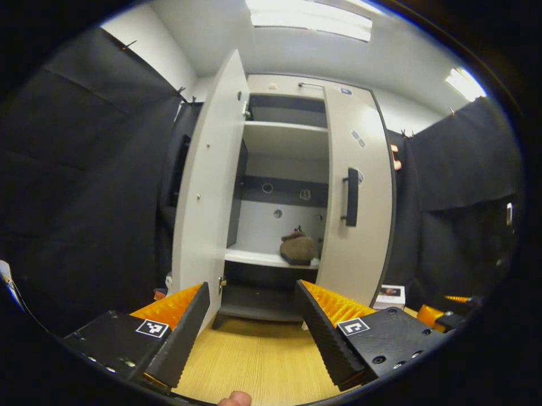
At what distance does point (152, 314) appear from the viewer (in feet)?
0.24

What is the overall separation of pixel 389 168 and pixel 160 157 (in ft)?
3.38

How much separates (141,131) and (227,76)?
0.64 m

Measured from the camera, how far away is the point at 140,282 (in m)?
0.66

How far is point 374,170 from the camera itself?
0.43 meters

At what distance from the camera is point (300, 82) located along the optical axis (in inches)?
20.64

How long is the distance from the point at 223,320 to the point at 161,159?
0.92m

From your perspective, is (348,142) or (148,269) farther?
(148,269)

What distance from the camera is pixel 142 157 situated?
2.266ft

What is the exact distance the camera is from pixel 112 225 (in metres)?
0.54

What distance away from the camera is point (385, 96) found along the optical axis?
1.09 m

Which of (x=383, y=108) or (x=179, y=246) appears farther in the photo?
(x=383, y=108)

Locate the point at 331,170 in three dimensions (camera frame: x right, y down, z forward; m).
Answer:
(0.151, -0.093, 0.424)

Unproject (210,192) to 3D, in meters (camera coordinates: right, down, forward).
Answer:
(-0.113, -0.023, 0.326)

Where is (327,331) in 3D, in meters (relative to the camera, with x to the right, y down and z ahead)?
(0.033, 0.080, 0.071)

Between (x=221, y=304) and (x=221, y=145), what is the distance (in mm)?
477

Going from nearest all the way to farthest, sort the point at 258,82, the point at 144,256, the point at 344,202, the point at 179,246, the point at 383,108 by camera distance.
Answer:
the point at 179,246, the point at 344,202, the point at 258,82, the point at 144,256, the point at 383,108

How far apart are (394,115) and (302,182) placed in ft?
3.81

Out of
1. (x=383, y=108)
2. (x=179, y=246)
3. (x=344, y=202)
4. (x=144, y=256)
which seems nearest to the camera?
(x=179, y=246)

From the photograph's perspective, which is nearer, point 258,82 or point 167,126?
point 258,82

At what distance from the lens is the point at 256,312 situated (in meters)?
0.41

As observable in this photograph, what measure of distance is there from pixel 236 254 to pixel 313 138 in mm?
499

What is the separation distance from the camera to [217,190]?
1.194ft
